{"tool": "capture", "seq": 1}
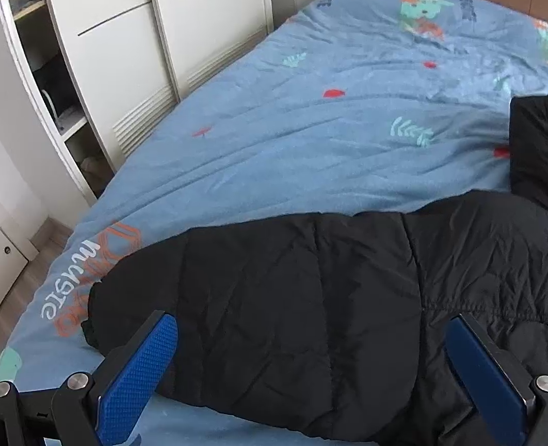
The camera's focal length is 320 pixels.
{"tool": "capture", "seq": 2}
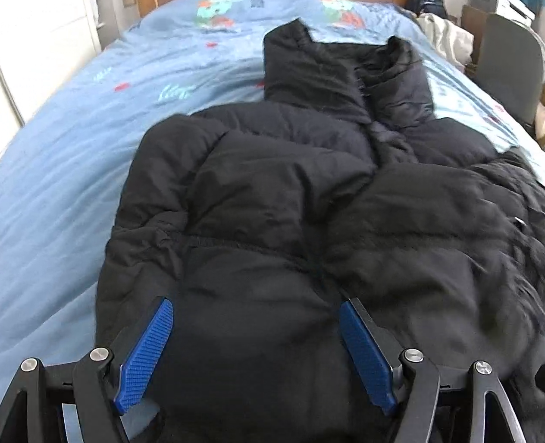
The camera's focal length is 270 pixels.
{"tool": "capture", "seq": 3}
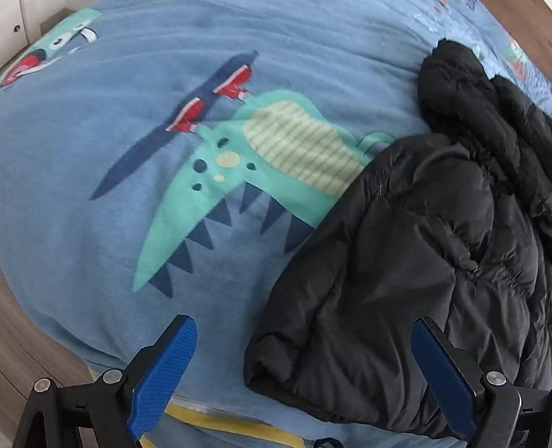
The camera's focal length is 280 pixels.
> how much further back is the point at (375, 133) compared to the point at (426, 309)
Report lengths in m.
The point at (375, 133) sits deeper in the scene than the point at (426, 309), by 0.108 metres.
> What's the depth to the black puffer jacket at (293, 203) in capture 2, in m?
The distance between the camera and the black puffer jacket at (293, 203) in capture 2 comes out to 0.168 metres.
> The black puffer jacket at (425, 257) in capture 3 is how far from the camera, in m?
Relative to the camera, the black puffer jacket at (425, 257) in capture 3 sits at a depth of 0.196 metres.
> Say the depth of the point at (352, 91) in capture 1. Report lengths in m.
The camera depth at the point at (352, 91) in capture 1 is 0.593 metres.
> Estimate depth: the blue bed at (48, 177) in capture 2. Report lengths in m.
The camera depth at the blue bed at (48, 177) in capture 2 is 0.307 metres.
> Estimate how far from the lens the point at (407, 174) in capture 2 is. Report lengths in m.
The camera sees the point at (407, 174) in capture 2 at a depth of 0.160 metres.
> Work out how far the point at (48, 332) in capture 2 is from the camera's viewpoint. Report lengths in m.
The point at (48, 332) in capture 2 lies at roughly 0.171 metres from the camera.
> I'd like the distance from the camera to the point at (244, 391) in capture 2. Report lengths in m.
The camera sees the point at (244, 391) in capture 2 at a depth of 0.104 metres.
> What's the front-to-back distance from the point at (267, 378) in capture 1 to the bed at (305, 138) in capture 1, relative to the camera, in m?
From the camera, the bed at (305, 138) in capture 1 is more distant than the point at (267, 378) in capture 1 by 0.262 metres.
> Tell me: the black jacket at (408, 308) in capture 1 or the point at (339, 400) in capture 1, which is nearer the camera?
Of the two, the black jacket at (408, 308) in capture 1 and the point at (339, 400) in capture 1, the one nearest the camera is the point at (339, 400) in capture 1.
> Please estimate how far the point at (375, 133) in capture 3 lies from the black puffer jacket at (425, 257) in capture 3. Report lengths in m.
The direct distance between the point at (375, 133) in capture 3 and the black puffer jacket at (425, 257) in capture 3 works out to 0.158 metres.
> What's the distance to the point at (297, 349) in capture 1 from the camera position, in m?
The distance between the camera and the point at (297, 349) in capture 1 comes out to 0.244 metres.
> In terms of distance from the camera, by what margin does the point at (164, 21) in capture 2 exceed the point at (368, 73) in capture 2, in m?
The point at (164, 21) in capture 2 is more remote from the camera than the point at (368, 73) in capture 2 by 0.512 metres.
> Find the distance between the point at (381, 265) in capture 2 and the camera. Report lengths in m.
The distance between the camera and the point at (381, 265) in capture 2 comes out to 0.127 metres.
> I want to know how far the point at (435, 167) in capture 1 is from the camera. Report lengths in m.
The range from the camera to the point at (435, 167) in capture 1 is 0.411 metres.
